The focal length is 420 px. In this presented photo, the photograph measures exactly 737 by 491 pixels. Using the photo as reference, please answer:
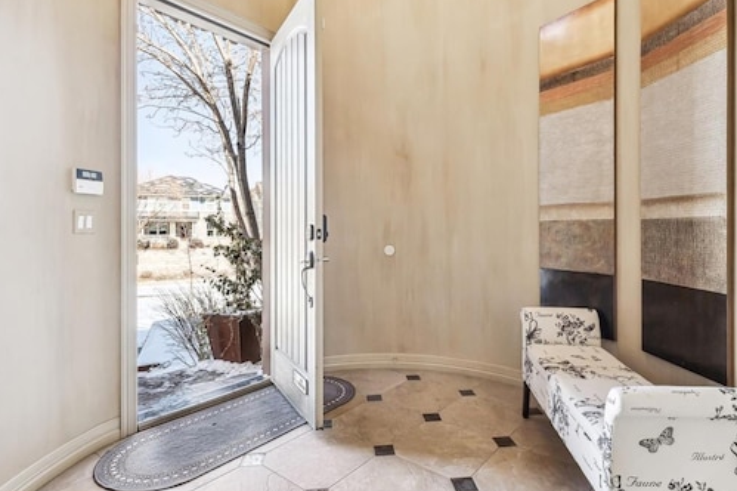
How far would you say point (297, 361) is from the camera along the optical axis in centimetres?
278

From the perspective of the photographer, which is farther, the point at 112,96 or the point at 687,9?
the point at 112,96

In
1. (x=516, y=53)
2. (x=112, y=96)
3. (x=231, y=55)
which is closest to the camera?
(x=112, y=96)

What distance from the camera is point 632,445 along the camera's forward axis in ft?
4.52

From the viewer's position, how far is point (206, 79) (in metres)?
4.39

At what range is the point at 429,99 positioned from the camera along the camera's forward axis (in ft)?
11.2

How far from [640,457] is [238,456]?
188 cm

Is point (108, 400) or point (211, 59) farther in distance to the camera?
point (211, 59)

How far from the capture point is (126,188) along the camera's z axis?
8.06ft

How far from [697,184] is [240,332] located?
366 cm

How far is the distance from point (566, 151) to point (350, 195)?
1.72m

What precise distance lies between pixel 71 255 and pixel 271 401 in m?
1.50

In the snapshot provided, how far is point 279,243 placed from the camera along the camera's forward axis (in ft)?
10.1

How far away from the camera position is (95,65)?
7.60 feet

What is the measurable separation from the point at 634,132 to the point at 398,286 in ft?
6.82

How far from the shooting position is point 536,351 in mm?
2440

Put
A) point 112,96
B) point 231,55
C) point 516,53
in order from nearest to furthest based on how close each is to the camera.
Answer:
1. point 112,96
2. point 516,53
3. point 231,55

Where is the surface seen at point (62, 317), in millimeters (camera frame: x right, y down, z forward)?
(-1510, 353, 2204)

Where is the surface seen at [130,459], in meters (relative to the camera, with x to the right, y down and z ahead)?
(-1.22, 1.10, 2.28)

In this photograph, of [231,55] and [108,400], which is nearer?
[108,400]

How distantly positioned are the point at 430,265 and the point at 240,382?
1.76 metres

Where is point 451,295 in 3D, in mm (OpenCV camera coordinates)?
(696, 408, 3455)

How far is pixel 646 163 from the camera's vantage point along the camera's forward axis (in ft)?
7.25
